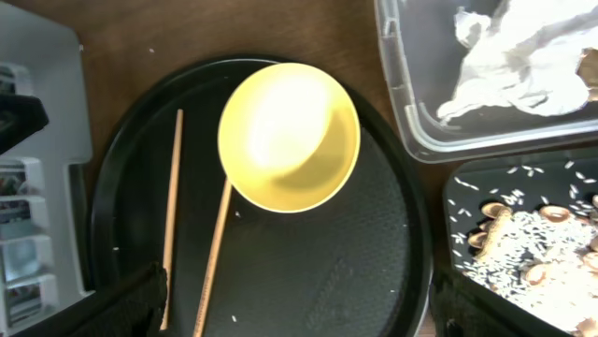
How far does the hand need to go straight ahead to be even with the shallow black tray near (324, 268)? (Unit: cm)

14.8 cm

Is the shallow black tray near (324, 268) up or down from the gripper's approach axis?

down

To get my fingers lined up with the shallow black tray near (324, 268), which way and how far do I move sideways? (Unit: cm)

right by 2.5 cm

